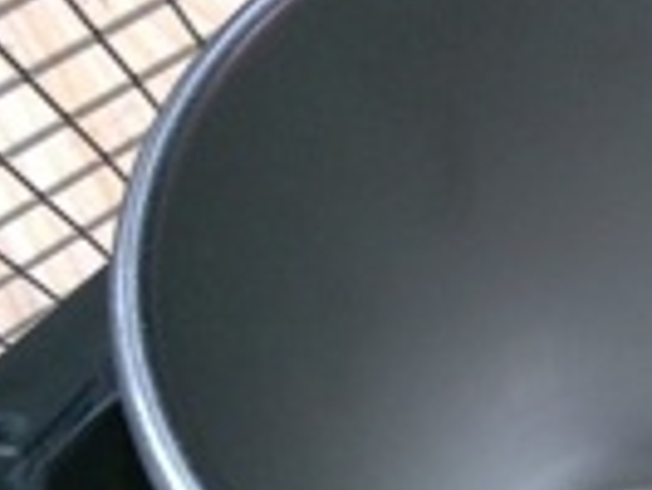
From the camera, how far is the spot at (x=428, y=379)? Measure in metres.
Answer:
0.107
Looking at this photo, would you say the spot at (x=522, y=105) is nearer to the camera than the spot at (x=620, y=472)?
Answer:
yep
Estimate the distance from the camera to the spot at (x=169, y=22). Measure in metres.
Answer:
0.290
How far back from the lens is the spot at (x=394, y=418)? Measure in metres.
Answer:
0.104
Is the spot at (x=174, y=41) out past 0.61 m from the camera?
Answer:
nope
